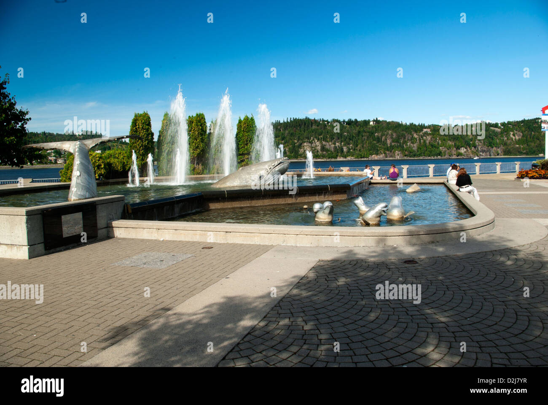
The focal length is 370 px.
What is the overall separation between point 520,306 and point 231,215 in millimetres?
10195

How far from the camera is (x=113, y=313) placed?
4.90m

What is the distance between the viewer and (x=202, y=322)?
458 centimetres

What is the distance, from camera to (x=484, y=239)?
346 inches

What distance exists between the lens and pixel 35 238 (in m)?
7.96

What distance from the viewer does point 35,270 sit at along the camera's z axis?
22.9ft

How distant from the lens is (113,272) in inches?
267

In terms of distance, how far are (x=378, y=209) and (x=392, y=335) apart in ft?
22.1

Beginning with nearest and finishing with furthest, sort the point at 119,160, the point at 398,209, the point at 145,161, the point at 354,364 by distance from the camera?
the point at 354,364
the point at 398,209
the point at 119,160
the point at 145,161

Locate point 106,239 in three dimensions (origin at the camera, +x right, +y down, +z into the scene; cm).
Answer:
(-450, 99, 977)

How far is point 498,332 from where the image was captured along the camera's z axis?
13.5ft

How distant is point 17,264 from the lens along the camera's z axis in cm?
746

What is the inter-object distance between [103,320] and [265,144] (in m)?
42.8

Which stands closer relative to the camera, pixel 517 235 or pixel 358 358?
pixel 358 358

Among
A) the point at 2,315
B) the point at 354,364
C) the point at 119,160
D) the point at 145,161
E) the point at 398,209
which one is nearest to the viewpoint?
the point at 354,364

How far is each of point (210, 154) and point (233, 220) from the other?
3588 cm

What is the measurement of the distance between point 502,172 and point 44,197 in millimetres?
40695

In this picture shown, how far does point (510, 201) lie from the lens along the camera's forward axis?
1585 centimetres

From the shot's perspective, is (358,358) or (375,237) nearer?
(358,358)

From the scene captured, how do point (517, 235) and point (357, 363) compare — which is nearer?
point (357, 363)

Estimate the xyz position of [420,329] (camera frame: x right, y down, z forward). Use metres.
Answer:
(1.70, 1.47, 4.24)

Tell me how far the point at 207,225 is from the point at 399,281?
5.00m

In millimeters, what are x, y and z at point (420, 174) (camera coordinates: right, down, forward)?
(16484, -3145, 40969)
